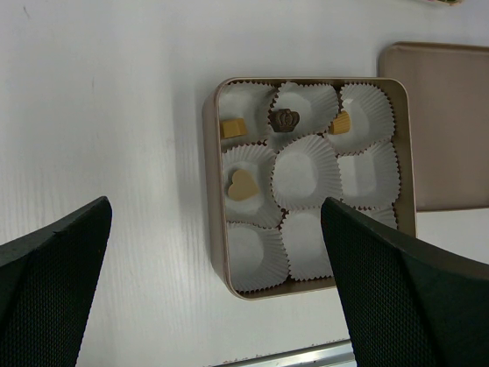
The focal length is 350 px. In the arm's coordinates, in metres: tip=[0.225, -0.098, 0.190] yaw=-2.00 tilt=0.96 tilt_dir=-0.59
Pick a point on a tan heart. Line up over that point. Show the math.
Tan heart: at (243, 188)
Going straight down, the gripper lands at: (175, 197)
Offset right in the image ≈ 0.061 m
Offset up in the image ≈ 0.008 m
Image right, in the arm's axes = (cos(yaw), sin(yaw)) = (cos(-2.00), sin(-2.00)) = (-0.416, -0.909)
Image up, in the arm's axes = (-sin(yaw), cos(yaw)) = (0.909, -0.416)
Move = offset right × image right + offset up × image up = 0.061 × (-0.416, -0.909) + 0.008 × (0.909, -0.416) = (-0.018, -0.059) m
Target = tip + move = (0.225, -0.098) + (-0.018, -0.059) = (0.207, -0.157) m
Distance to move = √((-0.018)² + (-0.059)²) = 0.062 m
Lined up to begin with (within 0.02 m)? 0.062 ≥ 0.02, so no
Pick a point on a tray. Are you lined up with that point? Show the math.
Tray: at (453, 81)
Going straight down, the gripper lands at: (175, 197)
Offset right in the image ≈ 0.318 m
Offset up in the image ≈ 0.130 m
Image right, in the arm's axes = (cos(yaw), sin(yaw)) = (cos(-2.00), sin(-2.00)) = (-0.416, -0.909)
Image up, in the arm's axes = (-sin(yaw), cos(yaw)) = (0.909, -0.416)
Move = offset right × image right + offset up × image up = 0.318 × (-0.416, -0.909) + 0.130 × (0.909, -0.416) = (-0.014, -0.343) m
Target = tip + move = (0.225, -0.098) + (-0.014, -0.343) = (0.211, -0.441) m
Distance to move = √((-0.014)² + (-0.343)²) = 0.343 m
Lined up (within 0.02 m)? 0.343 ≥ 0.02, so no
